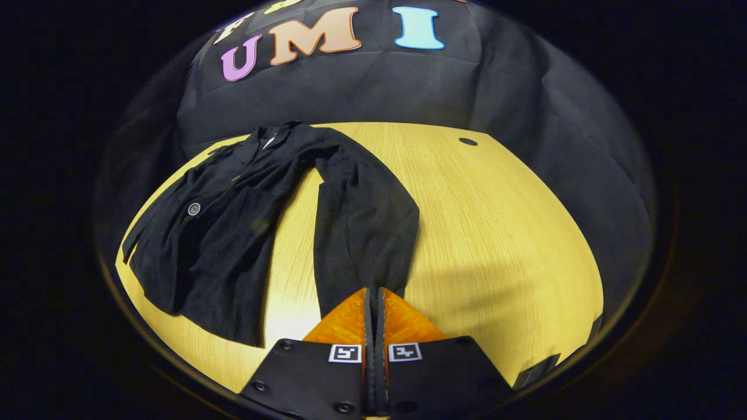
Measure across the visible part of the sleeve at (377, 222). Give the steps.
Actual size: about 10.3 cm
Endpoints: (316, 222), (418, 223)
Apparent size = sqrt((418 - 316)^2 + (223 - 222)^2) = 102 px
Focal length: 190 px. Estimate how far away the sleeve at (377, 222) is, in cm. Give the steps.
Distance from the camera = focal length * actual size / apparent size = 190 * 10.3 / 102 = 19.2 cm
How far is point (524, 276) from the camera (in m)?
0.142
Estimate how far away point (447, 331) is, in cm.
11.9
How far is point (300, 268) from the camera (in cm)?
16.4
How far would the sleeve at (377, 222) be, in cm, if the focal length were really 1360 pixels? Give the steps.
Distance from the camera = focal length * actual size / apparent size = 1360 * 10.3 / 102 = 137.3 cm
